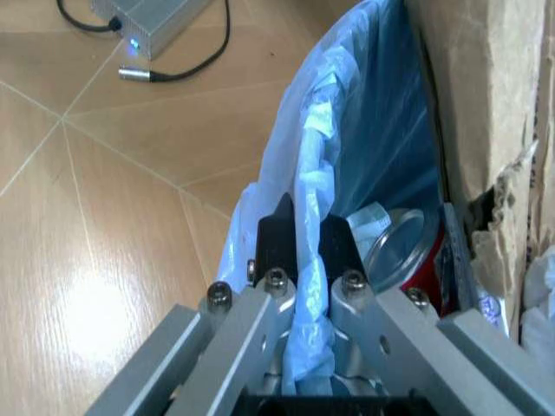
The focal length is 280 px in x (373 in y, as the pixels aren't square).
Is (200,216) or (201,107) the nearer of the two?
(200,216)

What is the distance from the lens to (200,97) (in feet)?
1.798

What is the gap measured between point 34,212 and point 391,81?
0.463 metres

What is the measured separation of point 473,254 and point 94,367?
1.362 feet

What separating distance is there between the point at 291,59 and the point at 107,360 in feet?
1.924

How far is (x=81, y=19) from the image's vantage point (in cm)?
51.2

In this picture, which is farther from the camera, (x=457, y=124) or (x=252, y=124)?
(x=252, y=124)

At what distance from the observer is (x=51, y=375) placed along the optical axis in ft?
1.107

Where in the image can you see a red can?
(414, 260)

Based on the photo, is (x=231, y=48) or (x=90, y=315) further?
(x=231, y=48)

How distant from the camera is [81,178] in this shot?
0.422 metres

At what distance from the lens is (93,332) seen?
0.366 m

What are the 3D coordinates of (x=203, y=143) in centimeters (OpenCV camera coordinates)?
(-13.4, -9.2, 51.5)

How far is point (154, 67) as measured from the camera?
0.534 metres

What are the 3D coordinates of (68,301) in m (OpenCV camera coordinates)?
(-0.274, 0.090, 0.367)

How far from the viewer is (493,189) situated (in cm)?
12.1

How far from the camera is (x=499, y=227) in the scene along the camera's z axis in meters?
0.117

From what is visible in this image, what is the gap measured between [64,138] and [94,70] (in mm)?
113
